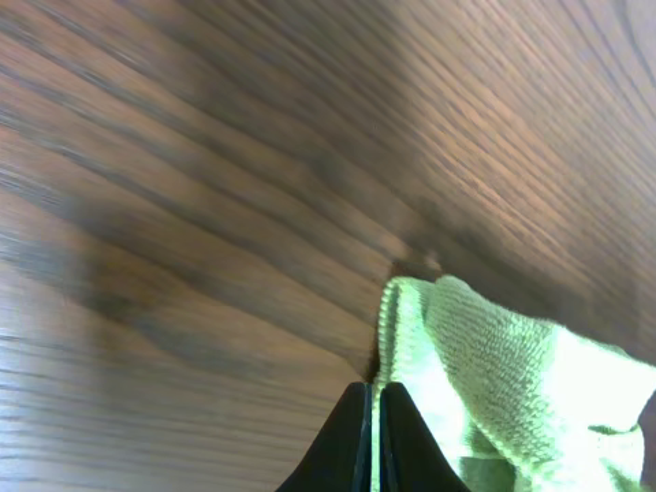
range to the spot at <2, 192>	11 centimeters
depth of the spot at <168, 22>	12 centimeters
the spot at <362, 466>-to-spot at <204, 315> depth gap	7 centimeters
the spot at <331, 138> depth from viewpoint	15 centimeters
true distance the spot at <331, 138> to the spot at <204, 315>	7 centimeters
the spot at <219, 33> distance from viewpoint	13 centimeters
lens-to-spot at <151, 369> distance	13 centimeters
